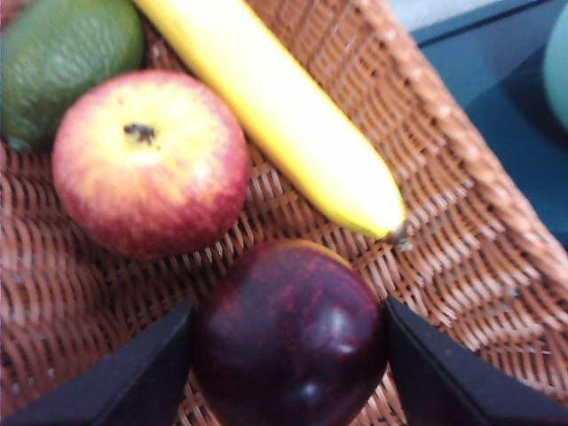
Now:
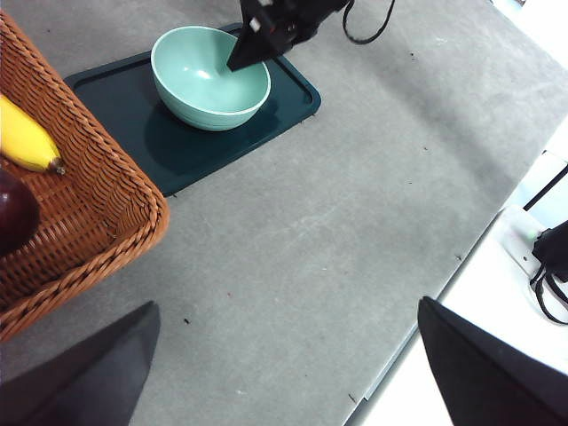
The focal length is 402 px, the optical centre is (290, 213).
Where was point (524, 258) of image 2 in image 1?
out of view
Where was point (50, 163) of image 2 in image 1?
[390, 232]
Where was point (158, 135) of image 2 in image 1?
[522, 158]
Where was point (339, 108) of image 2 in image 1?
out of view
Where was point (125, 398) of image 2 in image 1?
on the gripper
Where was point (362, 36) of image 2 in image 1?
out of view
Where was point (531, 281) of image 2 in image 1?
out of view
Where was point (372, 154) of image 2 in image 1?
out of view
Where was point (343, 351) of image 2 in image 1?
out of view
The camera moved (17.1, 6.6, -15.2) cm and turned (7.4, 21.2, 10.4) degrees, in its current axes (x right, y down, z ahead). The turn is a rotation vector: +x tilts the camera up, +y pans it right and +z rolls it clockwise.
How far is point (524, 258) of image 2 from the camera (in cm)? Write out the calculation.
Match in image 1: out of view, so can't triangulate
Estimated depth ≈ 51.8 cm
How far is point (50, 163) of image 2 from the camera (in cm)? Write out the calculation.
Match in image 1: (390, 232)
Lens distortion: small
With the camera's turn undone = (390, 232) rotated by (-7.4, -21.2, -10.4) degrees = (246, 279)
Parallax in x = 246 − 50 = 196 px
Pixels from centre = 246 − 290 = -44 px
Depth = (focal length × move right − pixels from centre × move ahead) / parallax = (402 × 17.1 − (-44) × (-15.2)) / 196 = (6874.2 − 668.8) / 196 = 6205.4 / 196 = 31.7 cm
